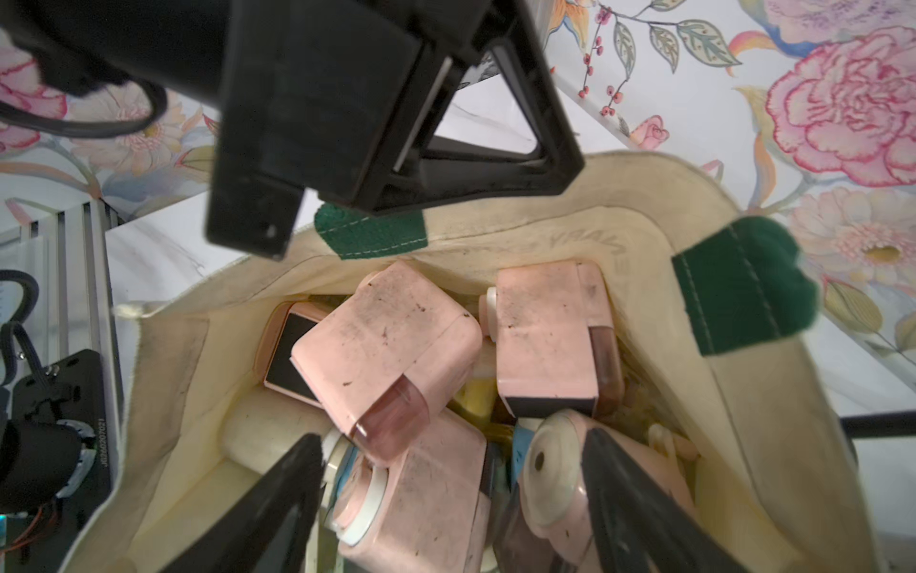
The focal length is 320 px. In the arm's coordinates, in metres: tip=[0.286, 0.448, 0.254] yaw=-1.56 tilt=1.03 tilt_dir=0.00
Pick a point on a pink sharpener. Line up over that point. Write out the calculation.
Pink sharpener: pixel (435, 495)
Spot straight below the gripper: (445, 472)
Gap right in the picture ~ -0.005 m
Gap up in the picture ~ -0.010 m
Picture right, in the arm's axes = (cos(yaw), sin(yaw)) = (cos(-1.56), sin(-1.56)) = (0.011, -1.000)
Picture up, in the arm's axes = (-sin(yaw), cos(yaw)) = (1.000, 0.011)
Move = gap right * picture right + gap up * picture up = -0.005 * (0.011, -1.000) + (-0.010) * (1.000, 0.011) = (-0.010, 0.005) m
New position = tip + move = (0.286, 0.448) + (-0.010, 0.005) = (0.276, 0.453) m
Distance to move = sqrt((-0.010)**2 + 0.005**2) = 0.011 m
Lined up before moving (within 0.02 m)? 0.011 < 0.02, so yes
